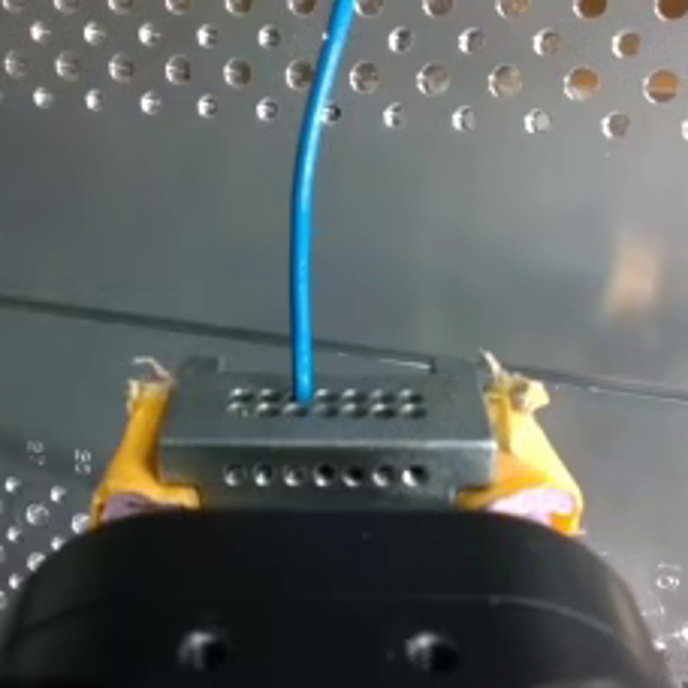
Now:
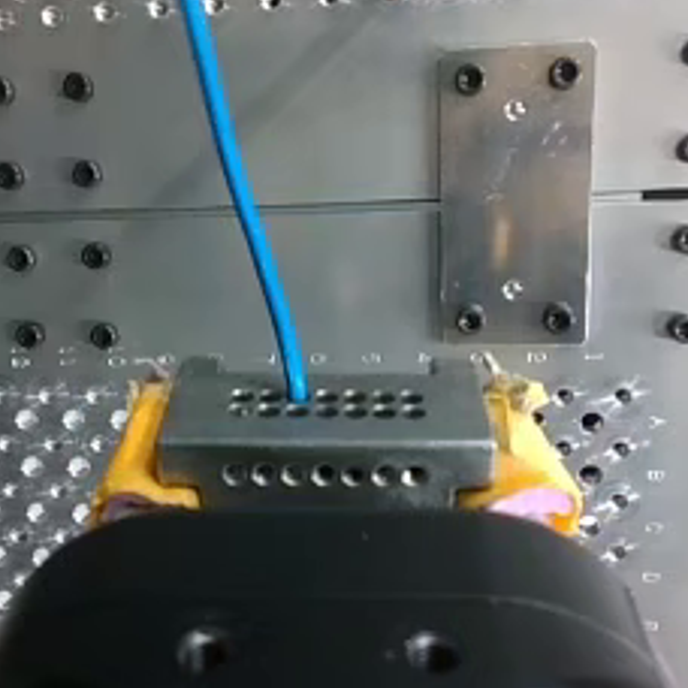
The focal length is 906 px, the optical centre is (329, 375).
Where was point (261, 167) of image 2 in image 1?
out of view
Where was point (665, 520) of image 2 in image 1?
out of view
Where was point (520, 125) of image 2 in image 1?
out of view
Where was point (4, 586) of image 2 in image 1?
out of view
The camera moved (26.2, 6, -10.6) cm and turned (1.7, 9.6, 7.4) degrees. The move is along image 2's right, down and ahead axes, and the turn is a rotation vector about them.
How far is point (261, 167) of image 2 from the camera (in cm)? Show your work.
Match in image 1: out of view, so can't triangulate
Depth ≈ 35.1 cm
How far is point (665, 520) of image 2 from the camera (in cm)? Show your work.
Match in image 1: out of view, so can't triangulate
Depth ≈ 35.6 cm
